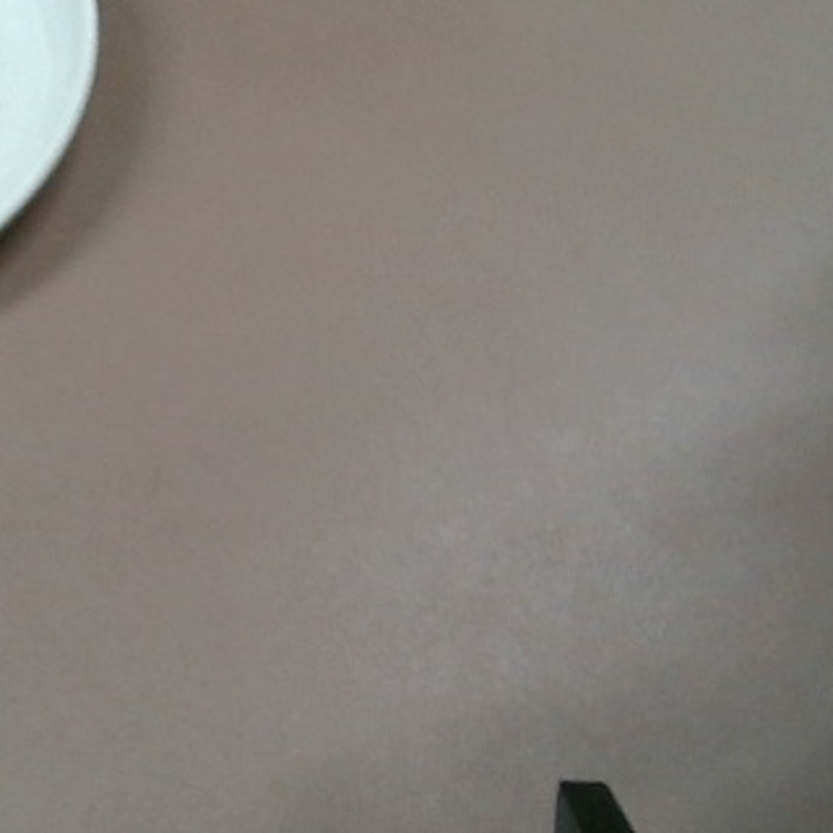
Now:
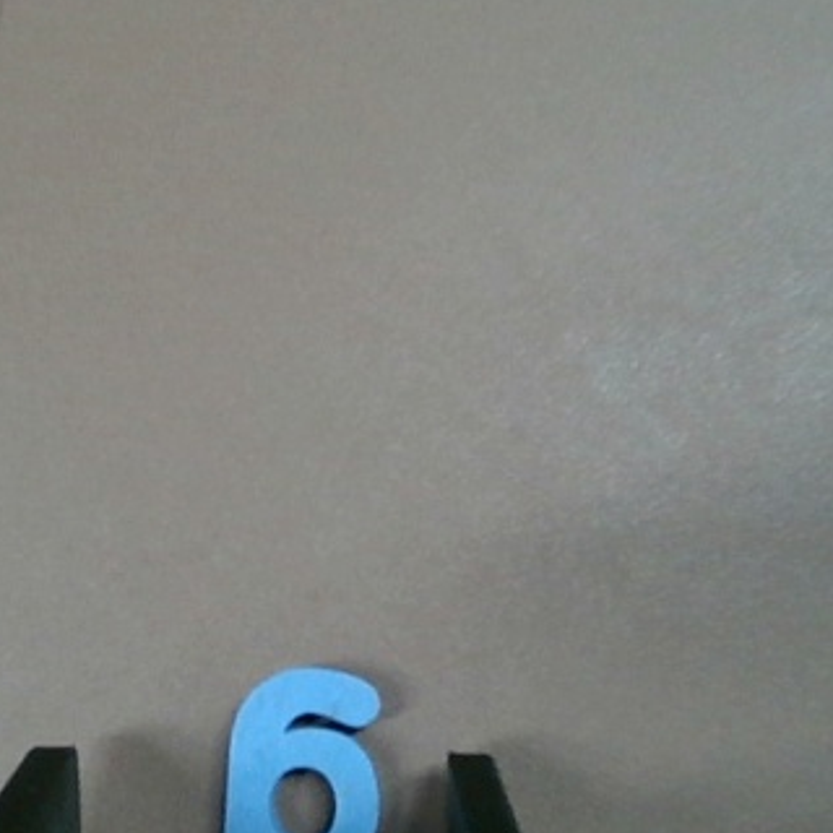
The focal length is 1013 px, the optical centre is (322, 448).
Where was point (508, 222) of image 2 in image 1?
[483, 664]
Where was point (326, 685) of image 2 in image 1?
out of view
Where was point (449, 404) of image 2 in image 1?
[441, 789]
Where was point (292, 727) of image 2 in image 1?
out of view
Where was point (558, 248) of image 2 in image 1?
[514, 684]
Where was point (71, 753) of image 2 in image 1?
on the gripper
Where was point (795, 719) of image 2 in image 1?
out of view
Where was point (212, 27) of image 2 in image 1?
[295, 509]
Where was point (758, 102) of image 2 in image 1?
[642, 592]
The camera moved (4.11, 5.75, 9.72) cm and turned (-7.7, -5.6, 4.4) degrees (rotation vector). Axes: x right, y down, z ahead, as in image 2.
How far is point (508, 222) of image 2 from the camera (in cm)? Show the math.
Same point in image 1: (483, 664)
Lens distortion: small
With the camera's turn undone = (483, 664) rotated by (7.7, 5.6, -4.4) degrees = (594, 511)
Disparity in y = 511 − 222 = 289 px
Pixels from centre = 511 − 448 = 63 px
Depth = (focal length × move down − pixels from centre × move ahead) / disparity = (1013 × 5.75 − 63 × 9.72) / 289 = (5824.75 − 612.36) / 289 = 5212.39 / 289 = 18.0 cm
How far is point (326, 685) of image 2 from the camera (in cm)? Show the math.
Same point in image 1: out of view, so can't triangulate
Depth ≈ 15.6 cm
